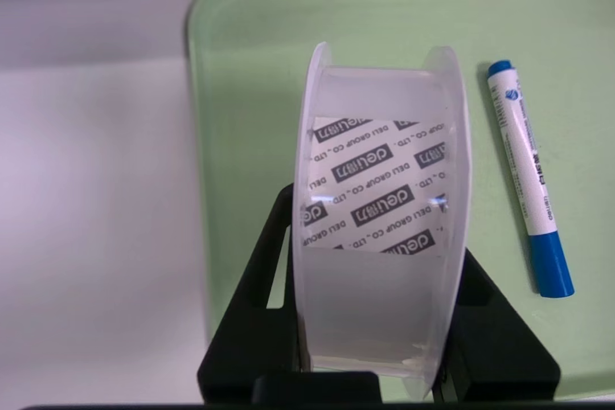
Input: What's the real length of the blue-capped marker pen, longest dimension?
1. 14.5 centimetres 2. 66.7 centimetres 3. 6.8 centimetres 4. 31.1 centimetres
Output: 1.
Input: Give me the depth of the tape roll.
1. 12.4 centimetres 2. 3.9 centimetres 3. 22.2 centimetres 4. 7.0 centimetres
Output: 1.
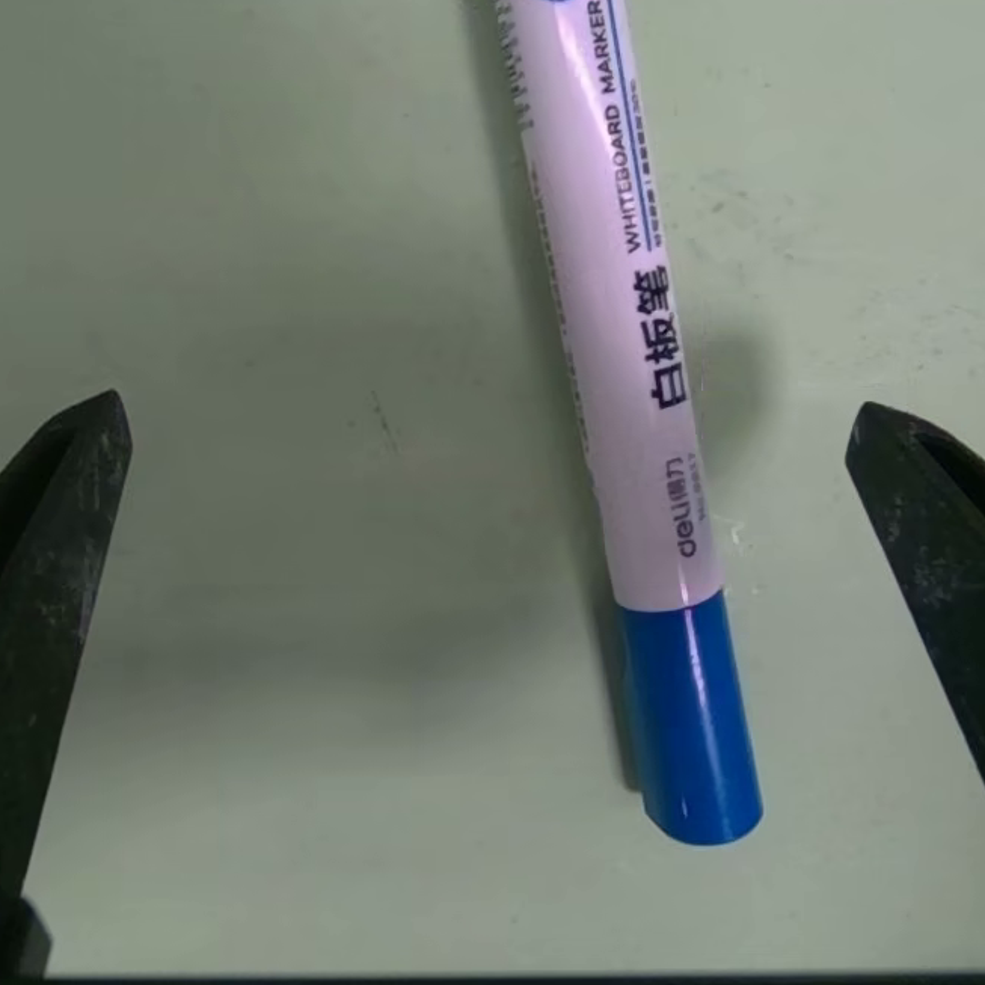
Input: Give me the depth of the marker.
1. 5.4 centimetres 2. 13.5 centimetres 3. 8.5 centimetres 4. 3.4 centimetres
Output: 2.
